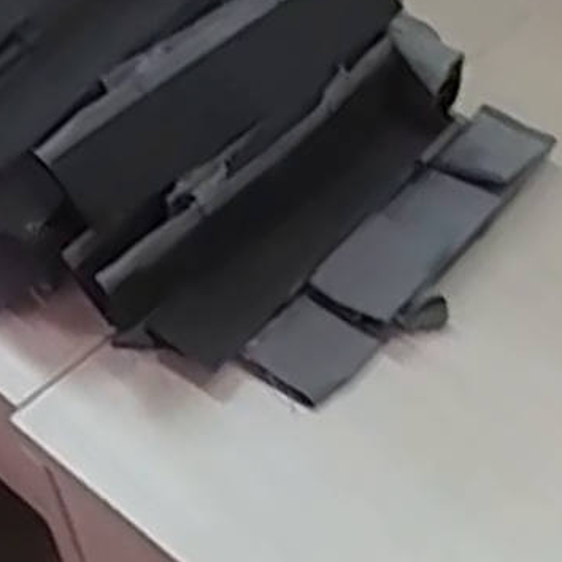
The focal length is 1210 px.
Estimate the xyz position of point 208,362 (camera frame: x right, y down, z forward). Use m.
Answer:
(-0.032, 0.036, 0.544)

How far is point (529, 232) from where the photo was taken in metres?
0.602

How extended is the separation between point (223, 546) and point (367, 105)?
0.713 feet

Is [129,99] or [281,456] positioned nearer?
[129,99]

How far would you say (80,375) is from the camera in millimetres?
547

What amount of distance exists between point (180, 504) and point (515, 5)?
16.56 inches

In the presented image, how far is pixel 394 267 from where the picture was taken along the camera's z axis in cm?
55.2

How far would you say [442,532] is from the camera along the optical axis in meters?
0.602

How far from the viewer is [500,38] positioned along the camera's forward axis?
2.656 ft

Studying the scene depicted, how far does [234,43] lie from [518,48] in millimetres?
329

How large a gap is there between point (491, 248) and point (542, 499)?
0.428ft

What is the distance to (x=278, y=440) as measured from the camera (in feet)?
1.892

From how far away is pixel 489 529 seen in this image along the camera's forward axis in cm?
60.5

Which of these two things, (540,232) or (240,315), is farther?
(540,232)

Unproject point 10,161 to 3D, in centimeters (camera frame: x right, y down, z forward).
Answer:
(-11.5, -5.1, 53.1)

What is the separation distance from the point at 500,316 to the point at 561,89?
0.277 m

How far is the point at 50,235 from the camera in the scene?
1.750ft

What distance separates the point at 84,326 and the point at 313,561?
0.516ft

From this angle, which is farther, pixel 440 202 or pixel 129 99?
pixel 440 202

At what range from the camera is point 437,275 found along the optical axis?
1.816 feet

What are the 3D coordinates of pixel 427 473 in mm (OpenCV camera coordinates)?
(73, 96, 600)
